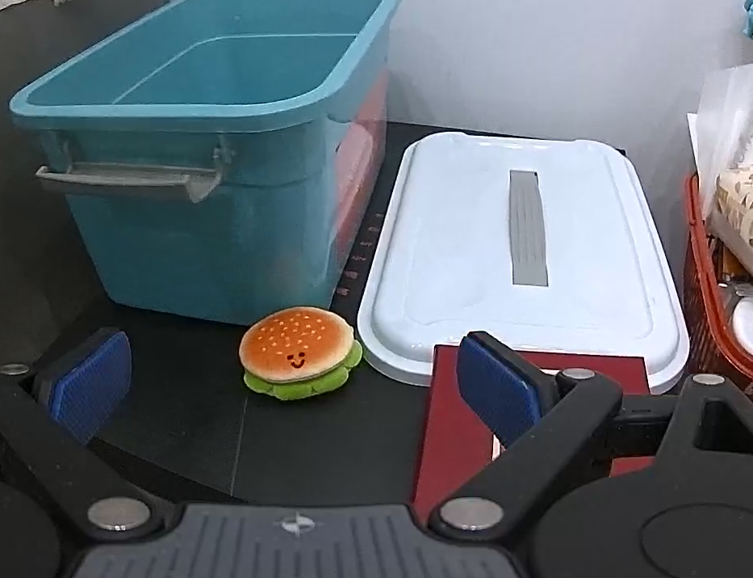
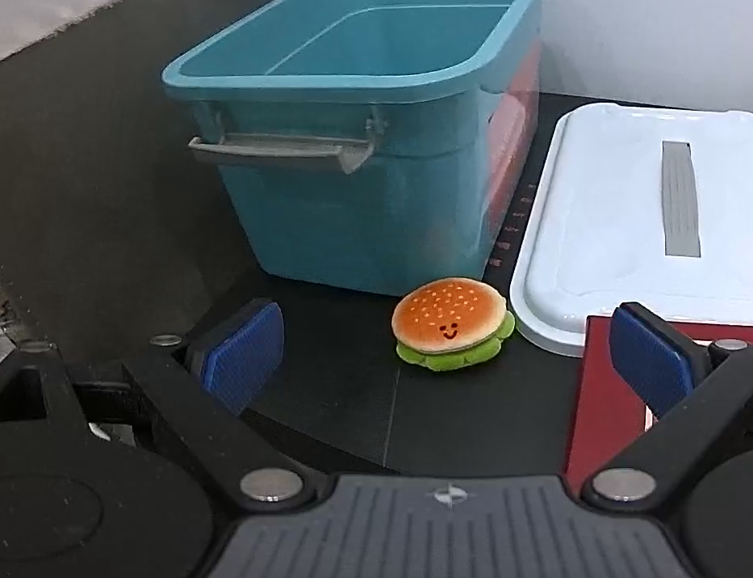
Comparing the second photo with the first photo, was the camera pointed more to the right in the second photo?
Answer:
no
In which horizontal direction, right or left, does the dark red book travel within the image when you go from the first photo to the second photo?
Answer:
right
